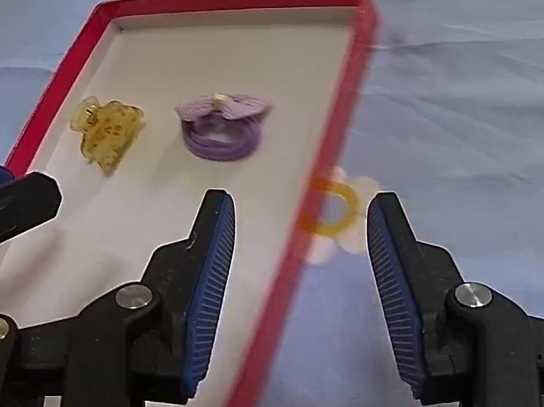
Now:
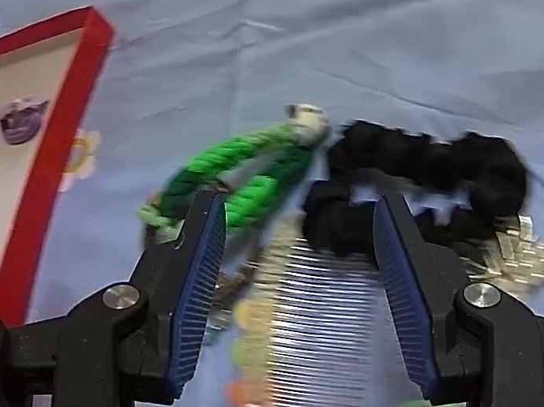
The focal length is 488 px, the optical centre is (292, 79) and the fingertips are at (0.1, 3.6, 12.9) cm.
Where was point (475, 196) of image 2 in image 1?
out of view
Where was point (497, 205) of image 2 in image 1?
out of view
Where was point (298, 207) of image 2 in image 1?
out of view
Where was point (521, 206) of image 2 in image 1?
out of view
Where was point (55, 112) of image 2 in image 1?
[325, 140]
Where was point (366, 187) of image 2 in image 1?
out of view
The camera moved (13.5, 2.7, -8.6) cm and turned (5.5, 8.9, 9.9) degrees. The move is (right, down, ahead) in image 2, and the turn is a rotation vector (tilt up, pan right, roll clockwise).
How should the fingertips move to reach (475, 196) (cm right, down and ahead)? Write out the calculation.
Match in image 1: out of view, so can't triangulate
Depth ≈ 15.8 cm
Right of the camera ≈ 6.4 cm
Down from the camera ≈ 4.1 cm
From the fingertips = (right, down, depth) − fingertips = (6.4, 4.1, 15.8) − (0.1, 3.6, 12.9) = (6.3, 0.5, 2.9) cm
Between the fingers? no
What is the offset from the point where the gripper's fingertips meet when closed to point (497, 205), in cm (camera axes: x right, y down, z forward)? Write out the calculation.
Match in image 1: out of view, so can't triangulate
Depth ≈ 15.3 cm
Right of the camera ≈ 7.0 cm
Down from the camera ≈ 4.3 cm
From the fingertips = (right, down, depth) − fingertips = (7.0, 4.3, 15.3) − (0.1, 3.6, 12.9) = (6.9, 0.7, 2.4) cm
Between the fingers? no
